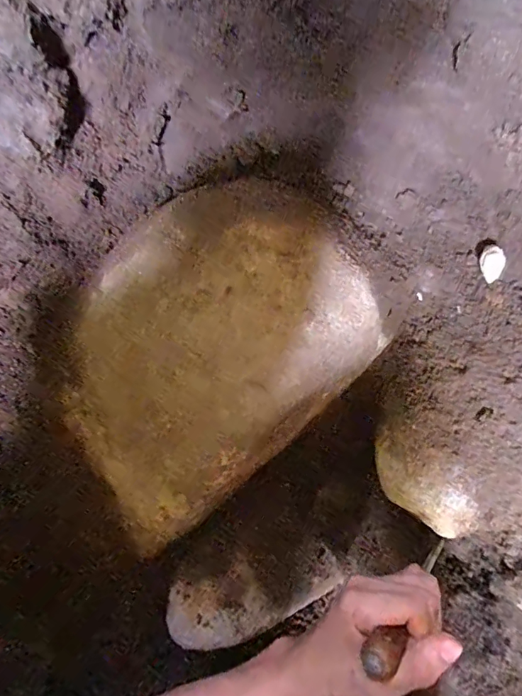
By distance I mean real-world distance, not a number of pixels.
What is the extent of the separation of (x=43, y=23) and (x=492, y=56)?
289 millimetres

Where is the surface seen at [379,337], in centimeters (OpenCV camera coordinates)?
(9.4, -0.8, 34.6)

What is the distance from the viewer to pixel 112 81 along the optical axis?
1.080 ft

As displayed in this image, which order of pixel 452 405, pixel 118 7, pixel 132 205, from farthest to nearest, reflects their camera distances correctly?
pixel 132 205
pixel 452 405
pixel 118 7

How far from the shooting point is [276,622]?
415mm

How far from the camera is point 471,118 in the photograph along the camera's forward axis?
336 millimetres

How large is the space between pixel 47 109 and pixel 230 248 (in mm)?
155

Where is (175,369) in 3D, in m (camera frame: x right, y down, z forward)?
(-0.062, 0.016, 0.320)

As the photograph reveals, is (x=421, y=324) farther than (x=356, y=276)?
Yes

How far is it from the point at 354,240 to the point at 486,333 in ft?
0.457

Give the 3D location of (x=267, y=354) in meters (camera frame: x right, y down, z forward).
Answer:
(0.004, 0.004, 0.289)

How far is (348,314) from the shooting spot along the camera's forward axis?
1.021 feet

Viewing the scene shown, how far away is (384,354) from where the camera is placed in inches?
15.76

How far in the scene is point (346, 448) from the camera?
46.2cm

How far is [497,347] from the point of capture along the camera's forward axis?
36.5 cm

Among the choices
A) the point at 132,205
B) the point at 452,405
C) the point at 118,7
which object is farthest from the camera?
the point at 132,205

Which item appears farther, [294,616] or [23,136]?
[294,616]

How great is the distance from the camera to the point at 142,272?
0.338m

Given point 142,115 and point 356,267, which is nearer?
point 356,267

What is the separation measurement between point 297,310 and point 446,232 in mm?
201

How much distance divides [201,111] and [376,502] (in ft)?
1.330

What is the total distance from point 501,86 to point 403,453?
27.9 cm

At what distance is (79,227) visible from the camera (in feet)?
1.311
